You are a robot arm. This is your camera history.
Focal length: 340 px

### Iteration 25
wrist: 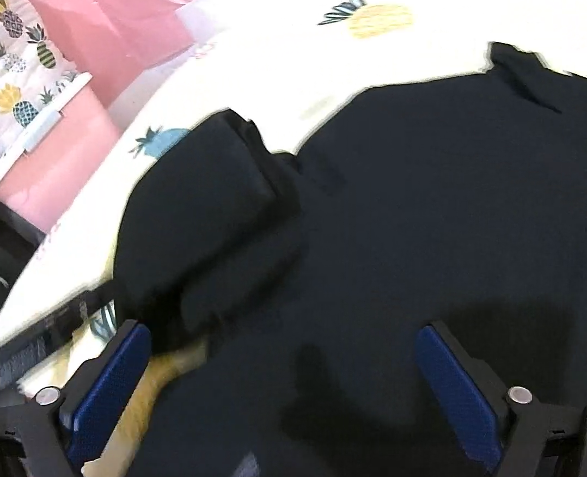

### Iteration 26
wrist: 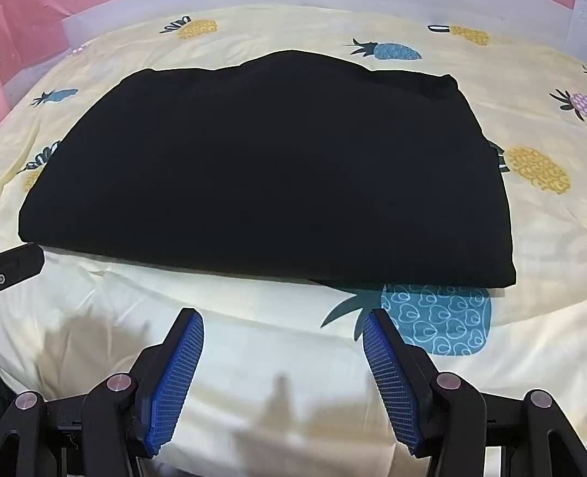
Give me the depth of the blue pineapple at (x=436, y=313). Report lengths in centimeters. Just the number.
26.9
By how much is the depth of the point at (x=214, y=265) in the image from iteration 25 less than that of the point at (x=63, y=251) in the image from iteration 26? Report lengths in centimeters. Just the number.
8.8
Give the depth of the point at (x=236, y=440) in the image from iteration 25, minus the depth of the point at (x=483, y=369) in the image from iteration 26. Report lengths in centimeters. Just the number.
-5.2
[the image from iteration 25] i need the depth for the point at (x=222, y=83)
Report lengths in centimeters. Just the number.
50.0
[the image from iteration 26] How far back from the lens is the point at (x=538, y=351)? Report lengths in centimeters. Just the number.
22.8
